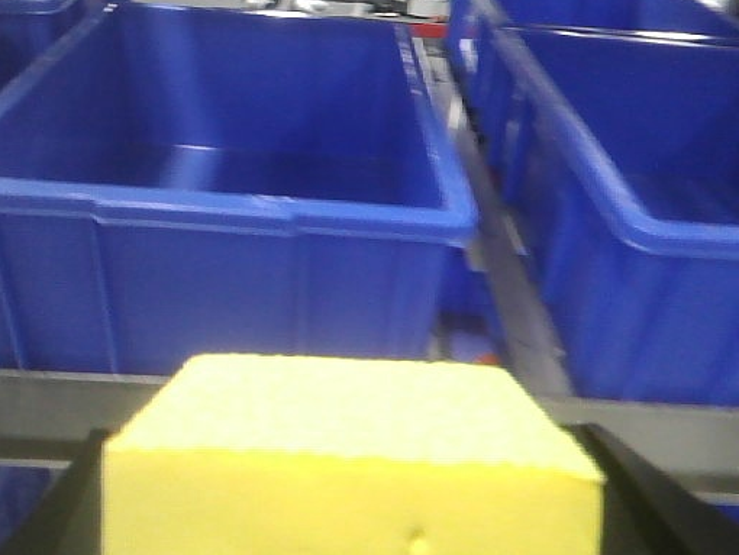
Depth to pixel [509, 248], please. I need it in centimeters. Reply in plain English. -> From where the picture was taken, pixel [509, 248] is about 73.5 cm away.
i need the depth for the yellow foam block at [345, 536]
I need it in centimeters. Reply in plain English. Don't guess: give "N/A" if it isn't shown. -> From the viewpoint of this photo, the yellow foam block at [345, 536] is 7.8 cm away.
Is pixel [213, 138] located more distant from the camera compared to pixel [625, 477]? Answer yes or no. -> Yes.
